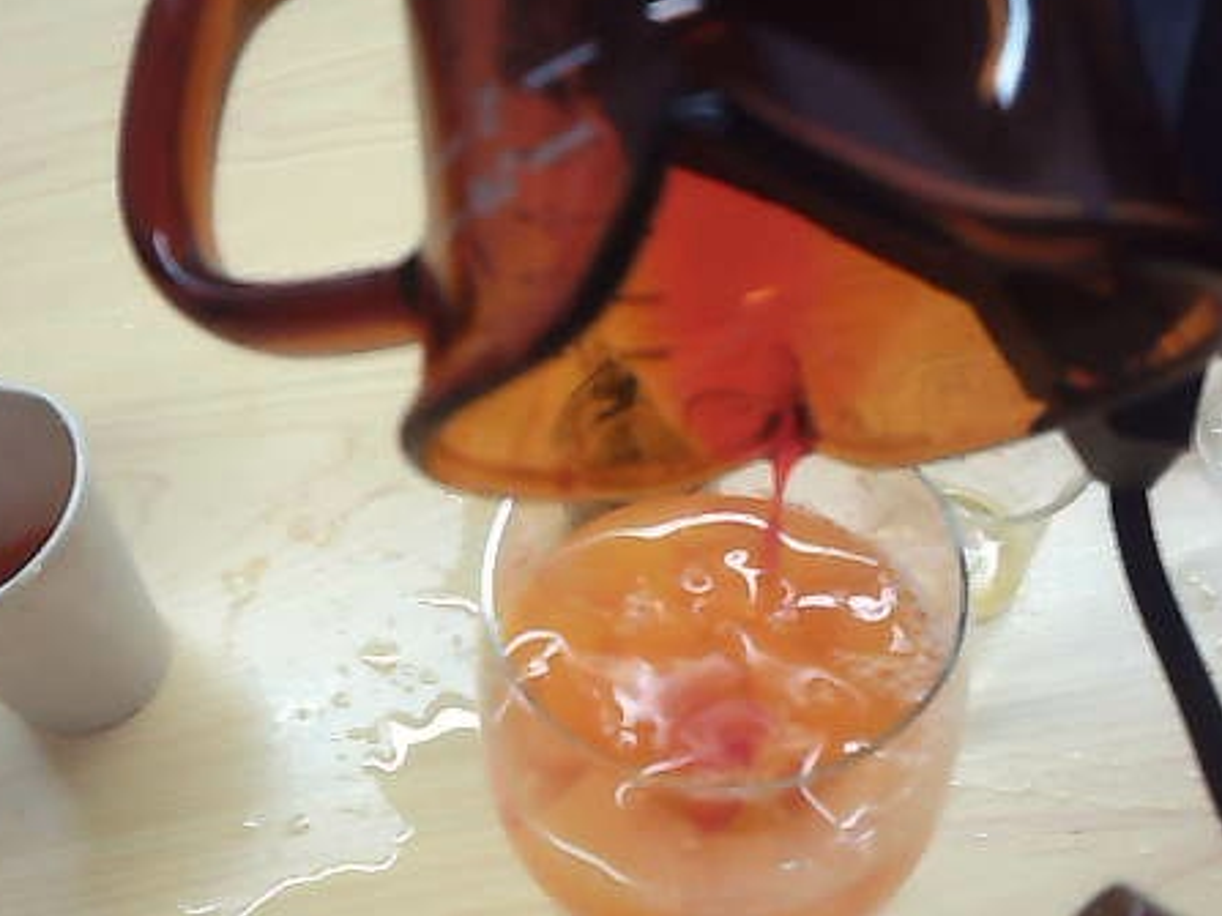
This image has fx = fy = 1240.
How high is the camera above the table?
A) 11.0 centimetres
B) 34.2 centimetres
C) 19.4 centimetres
B) 34.2 centimetres

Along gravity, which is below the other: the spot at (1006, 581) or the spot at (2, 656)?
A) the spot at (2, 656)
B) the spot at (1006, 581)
B) the spot at (1006, 581)

